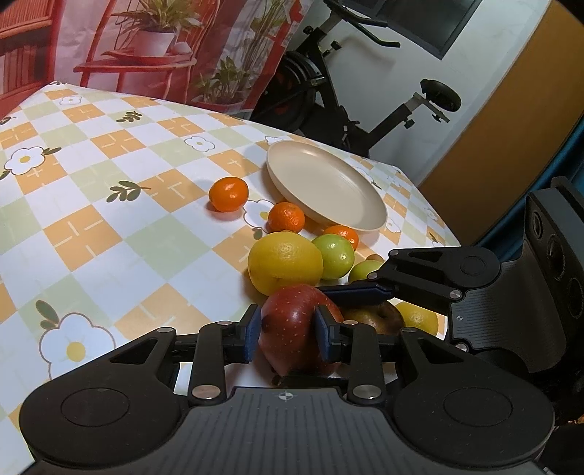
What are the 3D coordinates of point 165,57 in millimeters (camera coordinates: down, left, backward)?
(-603, 386, -649)

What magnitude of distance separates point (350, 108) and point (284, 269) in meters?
1.511

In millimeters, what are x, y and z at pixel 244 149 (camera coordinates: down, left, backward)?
(-145, 63, -385)

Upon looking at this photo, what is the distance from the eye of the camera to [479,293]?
134 millimetres

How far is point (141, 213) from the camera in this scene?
22.6 centimetres

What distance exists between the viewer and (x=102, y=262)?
0.178 m

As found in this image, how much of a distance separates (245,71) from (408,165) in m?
1.014

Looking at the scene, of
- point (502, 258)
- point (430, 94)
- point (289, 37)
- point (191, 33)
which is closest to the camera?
point (191, 33)

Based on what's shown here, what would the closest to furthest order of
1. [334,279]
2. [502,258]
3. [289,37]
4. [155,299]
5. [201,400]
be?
[201,400] < [155,299] < [334,279] < [502,258] < [289,37]

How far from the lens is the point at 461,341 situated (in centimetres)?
11.9

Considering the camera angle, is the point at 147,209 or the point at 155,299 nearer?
the point at 155,299

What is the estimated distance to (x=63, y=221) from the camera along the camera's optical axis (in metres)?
0.178

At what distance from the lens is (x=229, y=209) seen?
267 millimetres

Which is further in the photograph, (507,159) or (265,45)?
(265,45)

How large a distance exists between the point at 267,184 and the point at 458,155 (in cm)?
80.3

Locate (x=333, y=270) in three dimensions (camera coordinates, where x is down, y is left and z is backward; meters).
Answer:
(0.022, -0.044, -0.253)

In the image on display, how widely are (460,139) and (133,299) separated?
101.0cm

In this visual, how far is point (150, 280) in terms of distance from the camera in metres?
0.191

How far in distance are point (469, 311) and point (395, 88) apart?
1.517 m

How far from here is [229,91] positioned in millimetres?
1049

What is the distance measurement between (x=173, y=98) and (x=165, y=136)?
69.0 centimetres

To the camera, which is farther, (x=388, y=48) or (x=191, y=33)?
(x=388, y=48)

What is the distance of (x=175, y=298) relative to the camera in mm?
192
